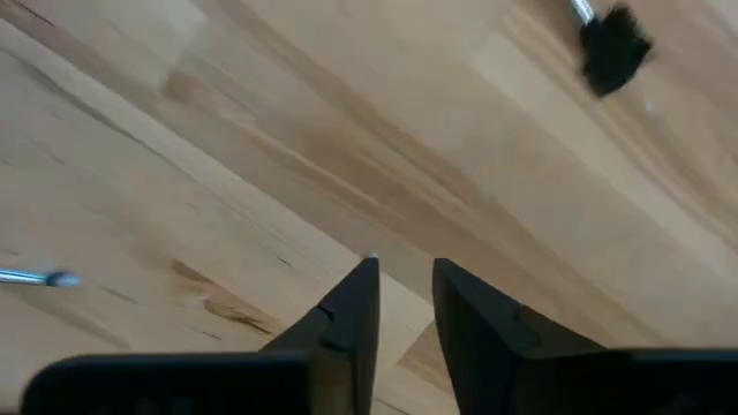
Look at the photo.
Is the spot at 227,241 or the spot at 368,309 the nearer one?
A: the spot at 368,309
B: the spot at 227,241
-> A
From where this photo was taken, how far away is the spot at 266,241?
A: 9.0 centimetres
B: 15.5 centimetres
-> B
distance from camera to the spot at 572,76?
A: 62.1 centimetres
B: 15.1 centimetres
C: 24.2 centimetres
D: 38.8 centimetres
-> B
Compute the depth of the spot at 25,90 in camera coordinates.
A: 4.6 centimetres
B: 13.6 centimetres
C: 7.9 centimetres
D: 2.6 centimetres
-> B
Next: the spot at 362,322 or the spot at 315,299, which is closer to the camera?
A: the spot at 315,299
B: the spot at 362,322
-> B
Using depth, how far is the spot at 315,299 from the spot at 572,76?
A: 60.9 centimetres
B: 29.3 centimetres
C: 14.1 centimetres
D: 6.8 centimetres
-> C
